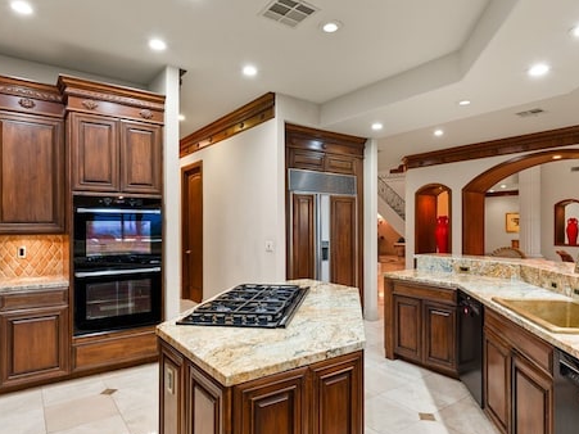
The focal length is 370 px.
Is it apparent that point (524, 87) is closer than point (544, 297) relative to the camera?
No

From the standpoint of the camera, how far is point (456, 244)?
7.95 m

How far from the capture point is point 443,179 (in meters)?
8.13

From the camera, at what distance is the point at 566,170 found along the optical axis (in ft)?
34.9

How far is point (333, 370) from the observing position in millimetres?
1643

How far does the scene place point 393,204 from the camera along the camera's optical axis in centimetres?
1280

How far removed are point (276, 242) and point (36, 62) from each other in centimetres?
302

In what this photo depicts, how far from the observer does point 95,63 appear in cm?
369

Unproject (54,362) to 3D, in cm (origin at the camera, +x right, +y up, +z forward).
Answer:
(-205, -127, 333)

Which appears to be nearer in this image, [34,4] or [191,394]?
[191,394]

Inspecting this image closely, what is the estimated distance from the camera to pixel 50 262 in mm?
3739

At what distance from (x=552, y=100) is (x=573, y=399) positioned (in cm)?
424

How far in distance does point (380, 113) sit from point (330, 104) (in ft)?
2.39

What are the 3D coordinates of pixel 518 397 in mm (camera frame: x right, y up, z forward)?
(1370, -1078, 2241)

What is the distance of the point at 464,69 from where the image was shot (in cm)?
320

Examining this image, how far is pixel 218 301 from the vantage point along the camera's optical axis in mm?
2418

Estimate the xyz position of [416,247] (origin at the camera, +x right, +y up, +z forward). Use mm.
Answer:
(3005, -704, 8801)

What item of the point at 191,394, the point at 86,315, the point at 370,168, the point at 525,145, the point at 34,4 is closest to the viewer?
the point at 191,394

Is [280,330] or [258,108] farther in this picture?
[258,108]

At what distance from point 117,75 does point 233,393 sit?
3.77m

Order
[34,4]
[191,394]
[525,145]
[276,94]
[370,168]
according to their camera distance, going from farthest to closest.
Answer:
[525,145] → [370,168] → [276,94] → [34,4] → [191,394]

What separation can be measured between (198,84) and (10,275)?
104 inches

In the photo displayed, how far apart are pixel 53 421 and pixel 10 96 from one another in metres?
2.70
